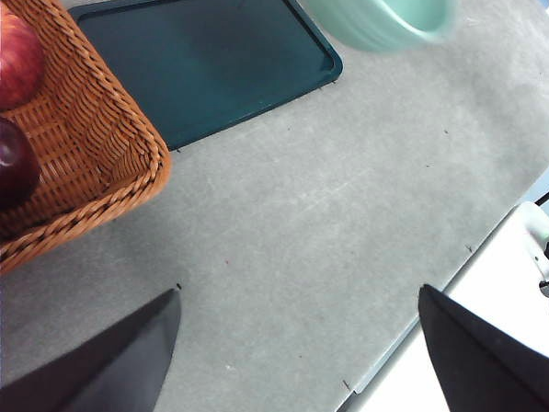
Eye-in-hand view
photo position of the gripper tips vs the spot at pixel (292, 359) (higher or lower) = Higher
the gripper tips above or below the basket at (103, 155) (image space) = Below
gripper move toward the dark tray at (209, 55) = Left by 4 in, up by 2 in, forward by 14 in
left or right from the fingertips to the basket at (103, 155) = Left
